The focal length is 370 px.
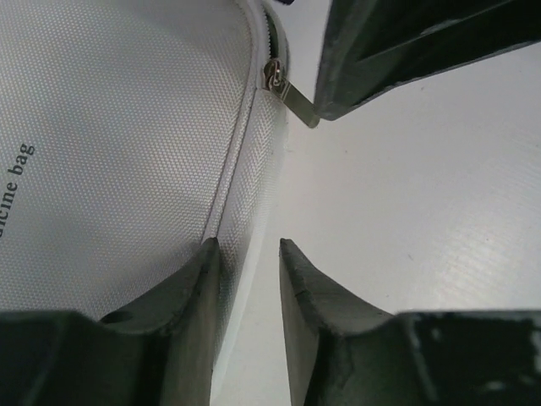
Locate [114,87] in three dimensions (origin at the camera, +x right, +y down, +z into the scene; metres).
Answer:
(-0.068, -0.050, 0.155)

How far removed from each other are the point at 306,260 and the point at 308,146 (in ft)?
0.436

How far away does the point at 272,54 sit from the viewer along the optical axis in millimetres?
161

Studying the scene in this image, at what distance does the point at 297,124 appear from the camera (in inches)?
9.55

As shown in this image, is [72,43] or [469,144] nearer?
[72,43]

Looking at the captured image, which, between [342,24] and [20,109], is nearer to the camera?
[342,24]

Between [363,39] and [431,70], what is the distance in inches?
1.23

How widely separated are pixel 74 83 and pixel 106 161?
0.037 m

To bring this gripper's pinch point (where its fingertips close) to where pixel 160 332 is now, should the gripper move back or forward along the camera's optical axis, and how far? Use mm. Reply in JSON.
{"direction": "back", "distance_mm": 94}

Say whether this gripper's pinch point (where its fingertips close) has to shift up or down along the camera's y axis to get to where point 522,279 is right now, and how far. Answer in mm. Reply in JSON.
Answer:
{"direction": "down", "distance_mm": 27}

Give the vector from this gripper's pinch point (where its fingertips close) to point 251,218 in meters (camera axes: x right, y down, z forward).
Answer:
(0.000, -0.012, 0.006)

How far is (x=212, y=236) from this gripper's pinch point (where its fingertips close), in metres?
0.016

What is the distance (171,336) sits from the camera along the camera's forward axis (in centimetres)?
5.7

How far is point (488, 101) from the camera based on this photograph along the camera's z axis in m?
0.239

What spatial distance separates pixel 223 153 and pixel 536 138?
20.2 cm

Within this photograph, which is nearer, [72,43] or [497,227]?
[72,43]

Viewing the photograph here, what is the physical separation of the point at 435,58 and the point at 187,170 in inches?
3.94

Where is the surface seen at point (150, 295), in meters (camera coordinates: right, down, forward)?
(-0.030, 0.023, 0.089)

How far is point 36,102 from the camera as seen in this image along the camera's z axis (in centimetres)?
15.1

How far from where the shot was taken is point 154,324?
2.65 inches

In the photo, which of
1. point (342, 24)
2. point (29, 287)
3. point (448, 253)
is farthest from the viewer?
point (448, 253)

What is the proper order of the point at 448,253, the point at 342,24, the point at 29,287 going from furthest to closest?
the point at 448,253 > the point at 29,287 > the point at 342,24

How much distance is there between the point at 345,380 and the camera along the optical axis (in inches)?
2.14

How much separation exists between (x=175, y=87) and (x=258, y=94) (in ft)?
0.118

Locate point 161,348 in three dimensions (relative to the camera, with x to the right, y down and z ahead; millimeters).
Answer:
(-16, 20, 51)

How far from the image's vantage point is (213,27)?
16.1cm

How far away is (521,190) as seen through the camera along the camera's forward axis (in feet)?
0.748
